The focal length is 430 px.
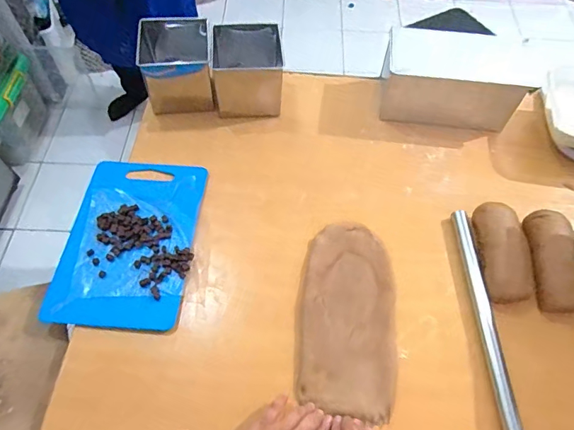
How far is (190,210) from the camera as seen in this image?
0.71 m

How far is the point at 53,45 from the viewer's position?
1843mm

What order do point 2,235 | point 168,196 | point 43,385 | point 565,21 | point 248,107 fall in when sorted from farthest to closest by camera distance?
point 565,21 → point 2,235 → point 248,107 → point 168,196 → point 43,385

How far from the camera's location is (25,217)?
4.919 feet

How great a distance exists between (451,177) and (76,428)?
692 mm

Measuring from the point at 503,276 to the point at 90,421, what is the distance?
1.949ft

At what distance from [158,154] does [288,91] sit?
28.9 cm

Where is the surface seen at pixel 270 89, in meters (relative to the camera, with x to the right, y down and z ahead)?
(-0.030, -0.227, 0.781)

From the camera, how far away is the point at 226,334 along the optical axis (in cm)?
62.9

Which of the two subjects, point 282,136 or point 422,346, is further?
point 282,136

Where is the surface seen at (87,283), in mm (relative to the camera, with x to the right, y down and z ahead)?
(-296, 101, 640)

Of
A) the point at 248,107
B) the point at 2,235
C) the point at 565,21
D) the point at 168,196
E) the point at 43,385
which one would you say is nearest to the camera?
the point at 43,385

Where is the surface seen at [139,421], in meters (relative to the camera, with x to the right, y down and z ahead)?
(-0.190, 0.267, 0.556)

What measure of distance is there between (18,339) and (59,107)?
1338 mm

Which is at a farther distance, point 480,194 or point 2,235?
point 2,235

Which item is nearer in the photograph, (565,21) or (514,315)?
(514,315)

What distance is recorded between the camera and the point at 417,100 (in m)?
0.76

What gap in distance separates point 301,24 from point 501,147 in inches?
61.26

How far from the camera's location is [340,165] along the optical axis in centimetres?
78.3

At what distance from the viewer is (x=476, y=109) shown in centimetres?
78.1

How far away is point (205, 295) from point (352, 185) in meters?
0.32

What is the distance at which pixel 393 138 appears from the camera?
2.664 ft

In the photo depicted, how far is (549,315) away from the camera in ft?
2.10
